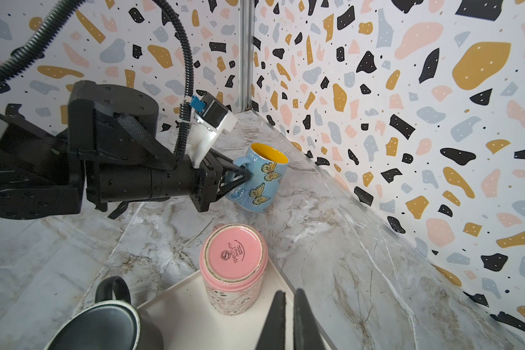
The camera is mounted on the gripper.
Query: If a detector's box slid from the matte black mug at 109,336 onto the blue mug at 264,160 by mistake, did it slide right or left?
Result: right
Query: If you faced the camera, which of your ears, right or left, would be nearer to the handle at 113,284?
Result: right
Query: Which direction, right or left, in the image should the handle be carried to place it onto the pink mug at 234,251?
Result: right
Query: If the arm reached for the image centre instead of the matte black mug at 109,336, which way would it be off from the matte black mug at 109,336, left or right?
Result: right
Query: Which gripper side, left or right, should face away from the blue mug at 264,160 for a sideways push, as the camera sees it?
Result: right
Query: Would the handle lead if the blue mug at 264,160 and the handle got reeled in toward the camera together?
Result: yes
